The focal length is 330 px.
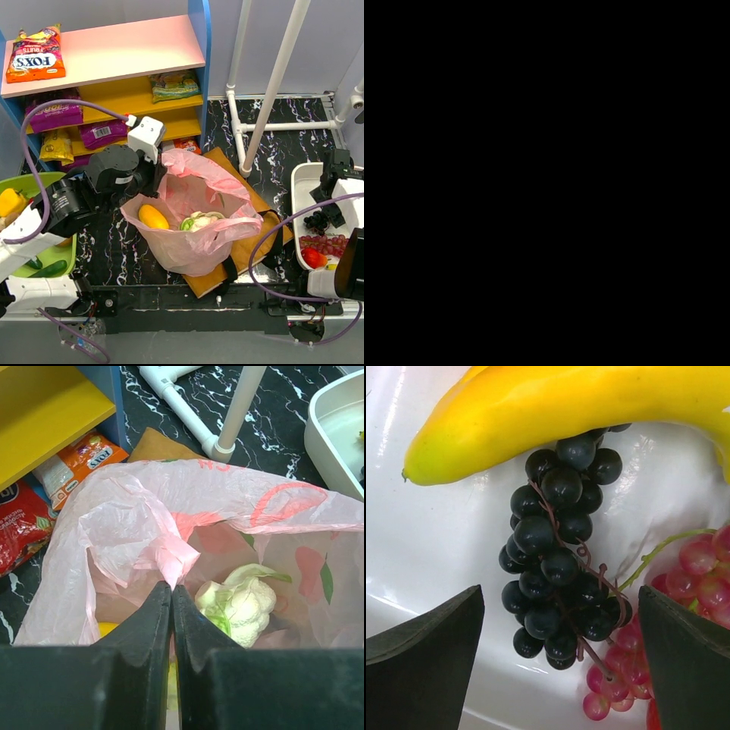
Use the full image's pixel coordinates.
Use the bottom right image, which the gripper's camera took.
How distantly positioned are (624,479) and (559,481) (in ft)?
0.178

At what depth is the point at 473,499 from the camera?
0.613ft

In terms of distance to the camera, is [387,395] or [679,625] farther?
[387,395]

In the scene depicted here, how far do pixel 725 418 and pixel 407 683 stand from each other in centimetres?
13.8

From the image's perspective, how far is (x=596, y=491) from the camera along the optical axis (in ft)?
0.526

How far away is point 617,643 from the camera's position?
19.9 cm

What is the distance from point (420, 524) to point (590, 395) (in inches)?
4.89

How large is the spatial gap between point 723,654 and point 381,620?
19.4 cm

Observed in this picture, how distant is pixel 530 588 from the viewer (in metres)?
0.160

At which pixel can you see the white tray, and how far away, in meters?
(379, 518), 0.192 meters

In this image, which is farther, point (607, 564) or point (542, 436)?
point (607, 564)

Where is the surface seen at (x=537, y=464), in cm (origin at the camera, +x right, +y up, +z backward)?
(-0.5, 3.9, -15.4)

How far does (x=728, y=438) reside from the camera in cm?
13.4

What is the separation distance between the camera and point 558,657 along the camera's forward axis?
17.2 cm

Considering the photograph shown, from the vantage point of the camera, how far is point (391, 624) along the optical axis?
206mm

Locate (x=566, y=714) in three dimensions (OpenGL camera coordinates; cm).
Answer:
(1.3, -11.2, -21.8)

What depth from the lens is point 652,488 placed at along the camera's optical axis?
0.183 meters

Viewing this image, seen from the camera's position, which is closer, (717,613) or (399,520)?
(717,613)

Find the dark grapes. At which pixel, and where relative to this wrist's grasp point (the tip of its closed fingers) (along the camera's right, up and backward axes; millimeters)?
(561,564), offset (0, 13, 0)
